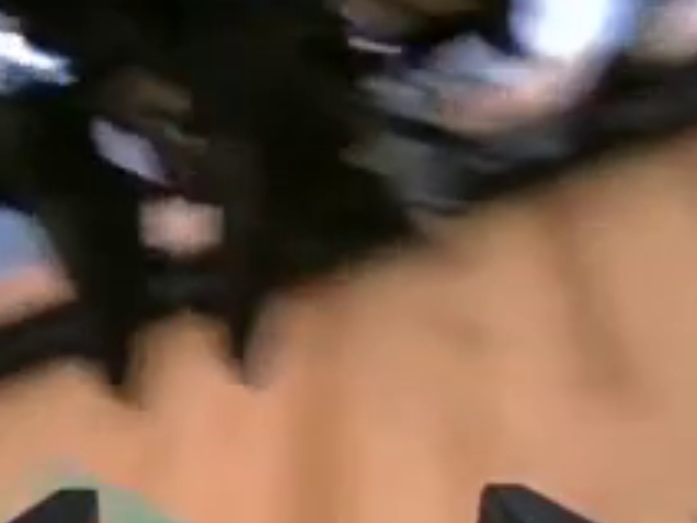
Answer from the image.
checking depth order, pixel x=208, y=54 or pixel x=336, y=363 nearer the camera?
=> Pixel x=208, y=54
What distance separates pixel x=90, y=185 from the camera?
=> 27.9cm
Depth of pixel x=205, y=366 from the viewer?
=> 62.7cm
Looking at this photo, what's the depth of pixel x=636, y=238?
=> 56.3cm
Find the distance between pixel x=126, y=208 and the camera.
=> 28.4cm
